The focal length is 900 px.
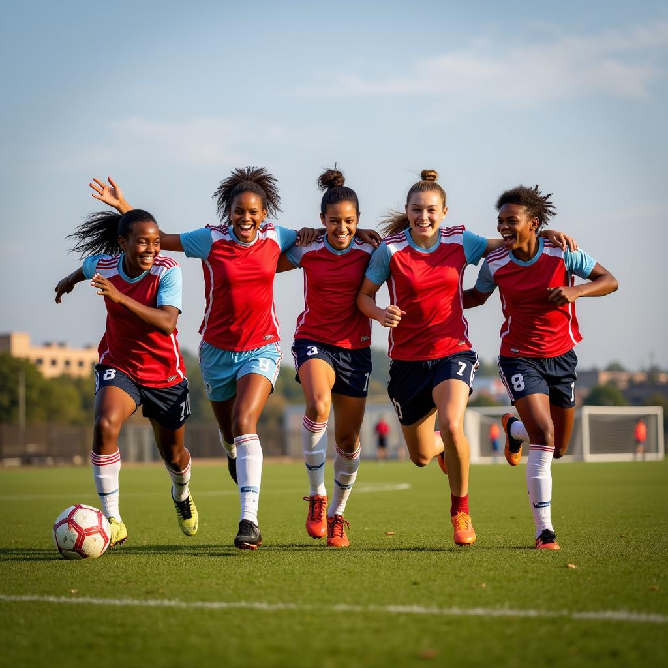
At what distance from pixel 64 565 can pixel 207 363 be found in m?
1.95

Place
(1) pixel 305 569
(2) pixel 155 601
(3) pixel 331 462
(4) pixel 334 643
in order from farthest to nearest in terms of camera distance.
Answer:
(3) pixel 331 462, (1) pixel 305 569, (2) pixel 155 601, (4) pixel 334 643

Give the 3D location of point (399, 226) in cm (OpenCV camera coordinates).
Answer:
(55, -91, 759)

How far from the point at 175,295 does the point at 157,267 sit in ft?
0.92

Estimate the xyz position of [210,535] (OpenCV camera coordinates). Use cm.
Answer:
(-114, 186, 831)

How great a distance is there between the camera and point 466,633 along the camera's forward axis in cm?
365

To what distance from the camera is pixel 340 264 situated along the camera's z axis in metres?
7.25

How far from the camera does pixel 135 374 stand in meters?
7.22

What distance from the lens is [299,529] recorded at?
28.8ft

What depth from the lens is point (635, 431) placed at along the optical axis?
40.8 m

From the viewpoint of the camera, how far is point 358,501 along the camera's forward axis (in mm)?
13117

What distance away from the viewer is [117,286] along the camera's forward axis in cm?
717

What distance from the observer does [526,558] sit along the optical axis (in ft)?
19.5

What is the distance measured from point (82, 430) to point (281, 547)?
4837 centimetres

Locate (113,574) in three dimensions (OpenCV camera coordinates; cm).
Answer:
(-135, 148, 553)

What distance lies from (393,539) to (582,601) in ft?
11.1

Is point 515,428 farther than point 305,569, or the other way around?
point 515,428

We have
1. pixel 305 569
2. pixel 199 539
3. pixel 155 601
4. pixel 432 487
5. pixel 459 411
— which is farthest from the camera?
pixel 432 487

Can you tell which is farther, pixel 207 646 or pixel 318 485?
pixel 318 485

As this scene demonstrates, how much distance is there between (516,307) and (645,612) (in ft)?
11.0

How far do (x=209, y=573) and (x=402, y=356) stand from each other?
241 cm

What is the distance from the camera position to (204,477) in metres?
25.4

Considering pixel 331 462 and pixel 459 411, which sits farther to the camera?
pixel 331 462
